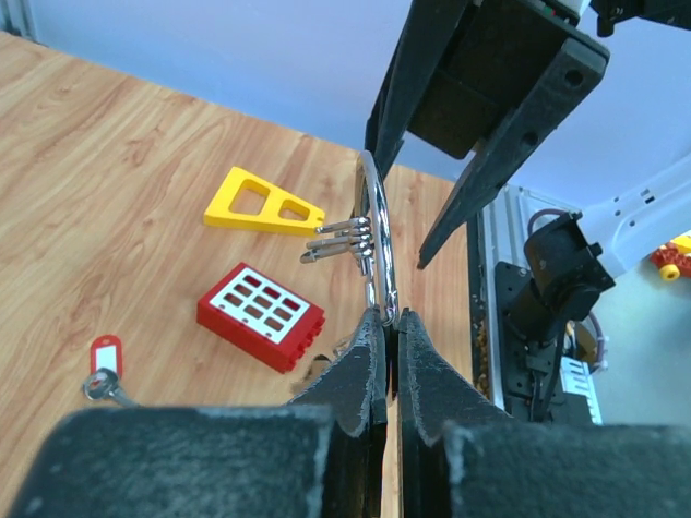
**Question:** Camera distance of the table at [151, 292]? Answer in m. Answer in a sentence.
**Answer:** Measured from the camera, the table at [151, 292] is 0.464 m away.

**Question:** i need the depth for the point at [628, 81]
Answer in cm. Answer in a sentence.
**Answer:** The distance from the camera to the point at [628, 81] is 62.5 cm.

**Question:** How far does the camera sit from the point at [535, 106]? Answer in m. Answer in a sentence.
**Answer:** Seen from the camera, the point at [535, 106] lies at a depth of 0.204 m.

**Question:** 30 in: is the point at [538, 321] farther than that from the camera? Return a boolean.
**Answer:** false

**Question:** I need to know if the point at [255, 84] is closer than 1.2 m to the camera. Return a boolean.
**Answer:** true

